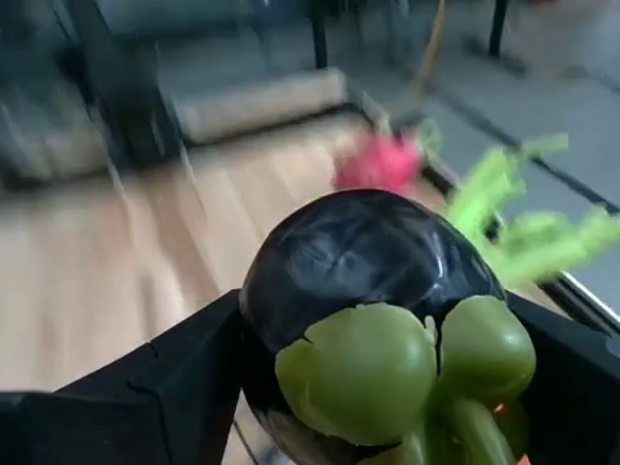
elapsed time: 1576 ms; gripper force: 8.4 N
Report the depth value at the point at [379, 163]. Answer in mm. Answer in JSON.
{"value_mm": 509}

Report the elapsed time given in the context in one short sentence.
The elapsed time is 1576 ms.

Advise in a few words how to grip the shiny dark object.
Gently, around its rounded sides.

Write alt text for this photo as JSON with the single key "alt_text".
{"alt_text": "Close-up of a shiny dark object with a green top between black gripper fingers, with a blurred wooden surface behind it"}

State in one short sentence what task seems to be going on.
A gripper seems to be picking up or moving a dark, eggplant-like object.

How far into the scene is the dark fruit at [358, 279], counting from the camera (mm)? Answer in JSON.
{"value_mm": 78}

